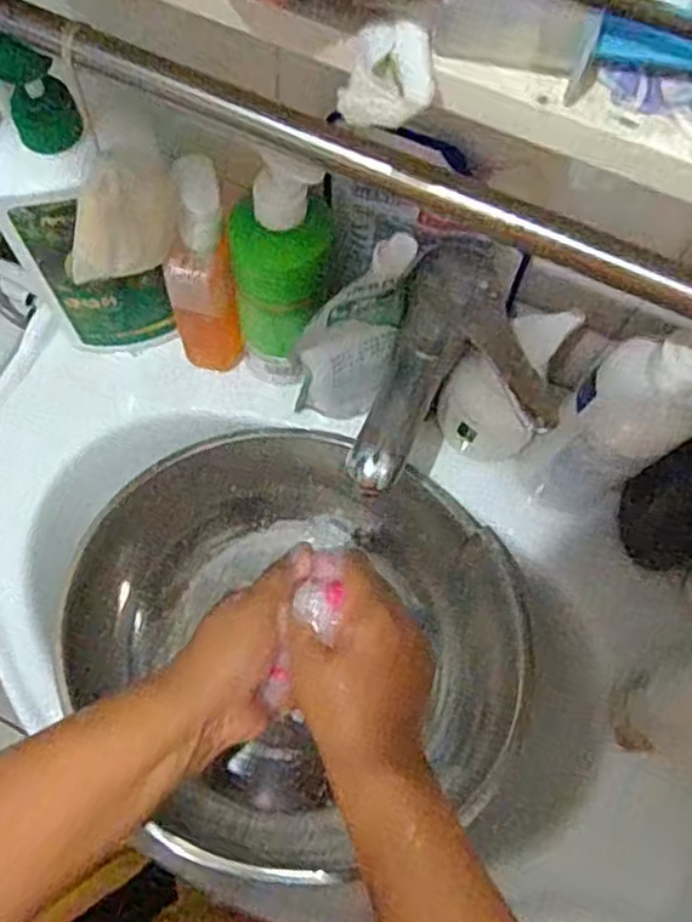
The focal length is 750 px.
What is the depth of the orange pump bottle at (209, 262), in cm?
52.1
